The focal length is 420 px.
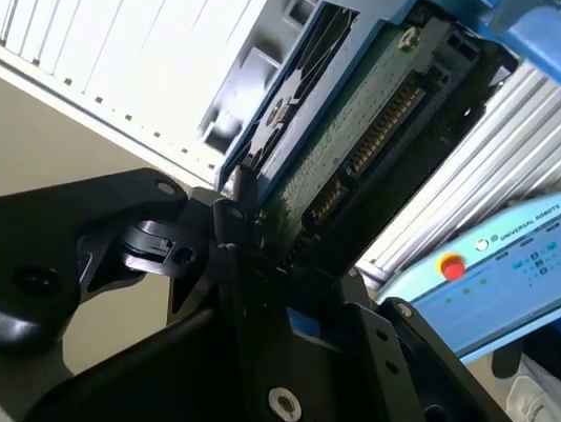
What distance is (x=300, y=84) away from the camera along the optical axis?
163 millimetres

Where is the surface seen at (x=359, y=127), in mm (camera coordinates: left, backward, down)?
(-20, -110, -21)

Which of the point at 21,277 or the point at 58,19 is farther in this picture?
the point at 58,19

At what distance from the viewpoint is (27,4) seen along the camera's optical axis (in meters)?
0.457

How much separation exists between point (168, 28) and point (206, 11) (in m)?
0.048

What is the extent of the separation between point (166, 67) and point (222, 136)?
103 mm

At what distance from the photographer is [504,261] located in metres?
0.594

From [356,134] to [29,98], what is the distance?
4.944 ft

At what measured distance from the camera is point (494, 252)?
58.0cm

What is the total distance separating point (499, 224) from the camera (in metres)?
0.559

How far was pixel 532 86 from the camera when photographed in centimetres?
50.4

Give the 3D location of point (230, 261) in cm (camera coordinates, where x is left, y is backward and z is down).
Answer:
(1.1, -9.5, 1.2)

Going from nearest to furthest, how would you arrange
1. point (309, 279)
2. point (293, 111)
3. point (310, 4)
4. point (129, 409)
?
1. point (129, 409)
2. point (309, 279)
3. point (293, 111)
4. point (310, 4)

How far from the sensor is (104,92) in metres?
0.506

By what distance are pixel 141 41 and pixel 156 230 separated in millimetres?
445

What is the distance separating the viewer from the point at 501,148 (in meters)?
0.540

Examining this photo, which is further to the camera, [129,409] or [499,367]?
[499,367]

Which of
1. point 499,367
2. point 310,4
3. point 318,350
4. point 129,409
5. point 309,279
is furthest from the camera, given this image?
point 499,367

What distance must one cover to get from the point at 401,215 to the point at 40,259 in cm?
55.8

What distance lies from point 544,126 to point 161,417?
0.592m

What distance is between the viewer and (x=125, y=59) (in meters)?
0.488

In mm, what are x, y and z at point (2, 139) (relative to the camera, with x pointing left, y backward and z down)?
(962, -1387, -248)

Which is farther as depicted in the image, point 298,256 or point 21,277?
point 298,256
